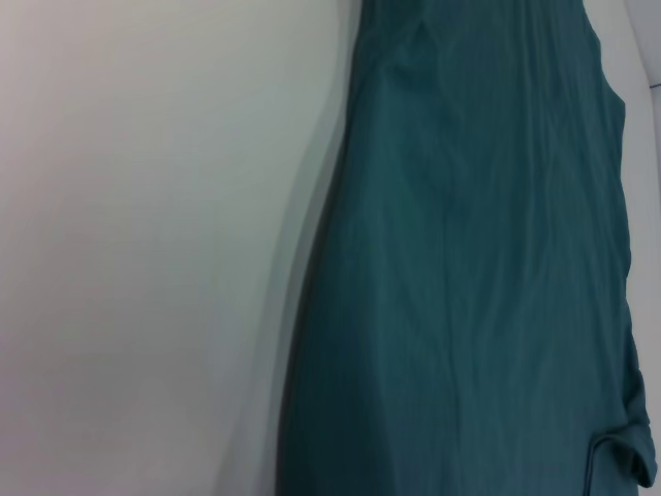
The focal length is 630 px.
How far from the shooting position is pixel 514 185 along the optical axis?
403 millimetres

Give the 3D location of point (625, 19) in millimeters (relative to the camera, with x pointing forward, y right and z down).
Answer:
(989, 470, -364)

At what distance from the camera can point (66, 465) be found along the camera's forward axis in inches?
5.12

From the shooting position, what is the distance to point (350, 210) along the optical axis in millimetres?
226

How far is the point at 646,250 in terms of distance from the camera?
837 mm

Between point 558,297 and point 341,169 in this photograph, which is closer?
point 341,169

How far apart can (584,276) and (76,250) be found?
46.3 cm

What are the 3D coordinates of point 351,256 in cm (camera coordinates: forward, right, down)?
(22.1, 1.0, 0.1)

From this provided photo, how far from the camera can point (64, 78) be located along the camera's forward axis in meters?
0.143

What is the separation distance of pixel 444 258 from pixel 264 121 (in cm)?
12.7

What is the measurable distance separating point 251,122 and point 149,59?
0.040 meters

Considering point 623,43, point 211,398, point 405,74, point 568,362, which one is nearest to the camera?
point 211,398

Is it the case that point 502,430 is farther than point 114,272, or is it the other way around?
point 502,430

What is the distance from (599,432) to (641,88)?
75.0 cm

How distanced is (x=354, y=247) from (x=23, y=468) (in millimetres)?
129

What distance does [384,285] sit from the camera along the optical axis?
0.238m

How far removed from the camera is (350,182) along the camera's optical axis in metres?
0.232

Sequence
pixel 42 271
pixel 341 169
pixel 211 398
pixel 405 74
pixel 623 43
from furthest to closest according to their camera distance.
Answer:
1. pixel 623 43
2. pixel 405 74
3. pixel 341 169
4. pixel 211 398
5. pixel 42 271

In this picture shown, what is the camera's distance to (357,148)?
0.780 ft

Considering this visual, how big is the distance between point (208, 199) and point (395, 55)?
13.2 cm

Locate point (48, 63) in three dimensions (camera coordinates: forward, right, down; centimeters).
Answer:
(14.0, -6.1, -4.2)

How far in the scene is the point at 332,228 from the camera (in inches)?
8.78

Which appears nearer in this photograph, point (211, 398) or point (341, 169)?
point (211, 398)
